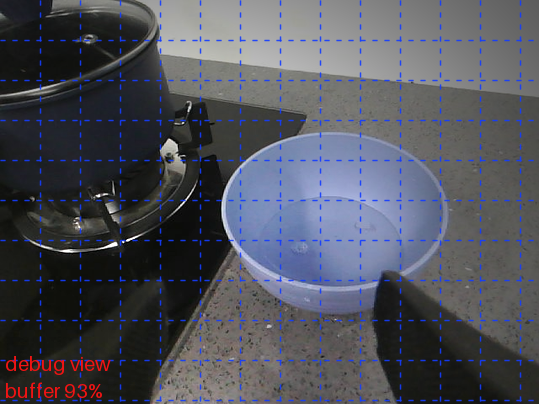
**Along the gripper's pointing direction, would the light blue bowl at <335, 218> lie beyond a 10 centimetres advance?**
yes

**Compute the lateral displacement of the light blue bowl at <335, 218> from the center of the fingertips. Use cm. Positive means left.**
-5.4

